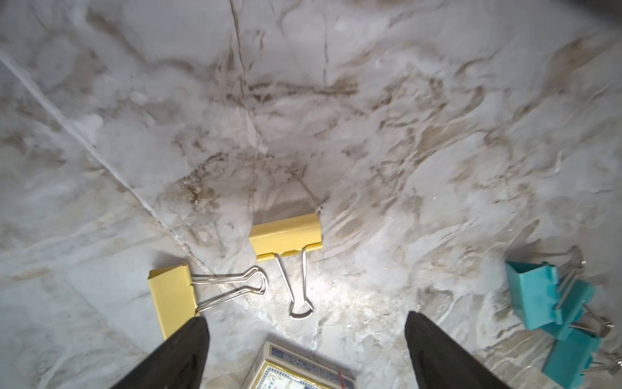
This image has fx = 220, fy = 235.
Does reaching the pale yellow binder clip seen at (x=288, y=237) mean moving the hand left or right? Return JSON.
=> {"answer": "left"}
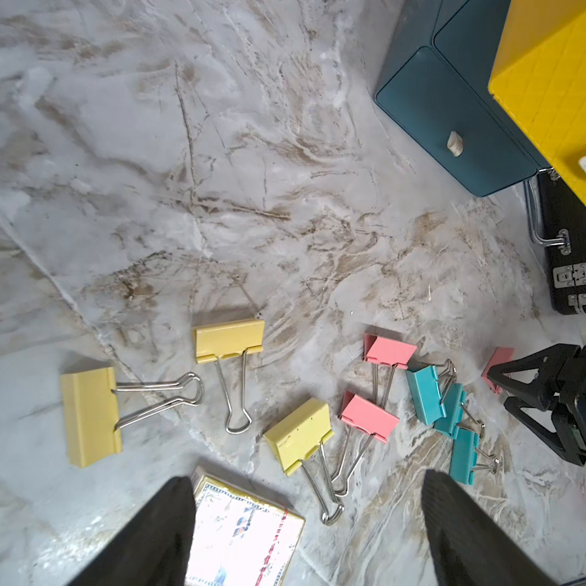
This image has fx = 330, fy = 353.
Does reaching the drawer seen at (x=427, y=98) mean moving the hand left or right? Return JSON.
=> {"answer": "right"}
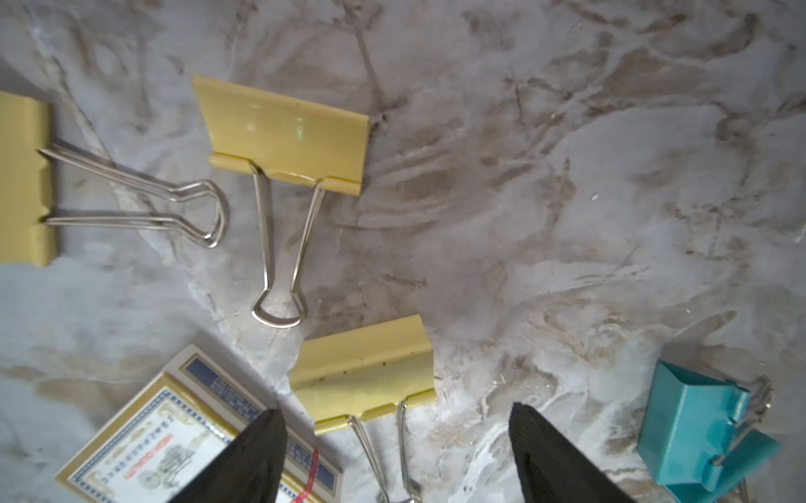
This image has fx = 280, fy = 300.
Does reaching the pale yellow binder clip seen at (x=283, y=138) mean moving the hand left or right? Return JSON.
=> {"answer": "left"}
